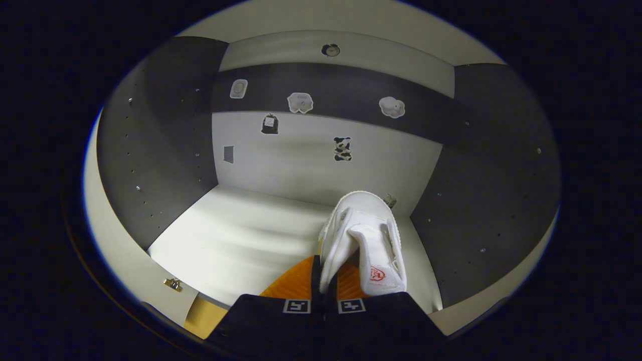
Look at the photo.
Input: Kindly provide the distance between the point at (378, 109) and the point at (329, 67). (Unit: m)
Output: 0.120 metres
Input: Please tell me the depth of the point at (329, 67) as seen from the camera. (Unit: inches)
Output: 8.0 inches
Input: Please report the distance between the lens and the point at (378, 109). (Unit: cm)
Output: 23.3 centimetres
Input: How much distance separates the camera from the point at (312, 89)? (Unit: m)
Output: 0.228 metres
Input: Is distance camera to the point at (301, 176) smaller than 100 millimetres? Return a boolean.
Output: False
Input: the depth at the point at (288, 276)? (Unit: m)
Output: 0.099 metres
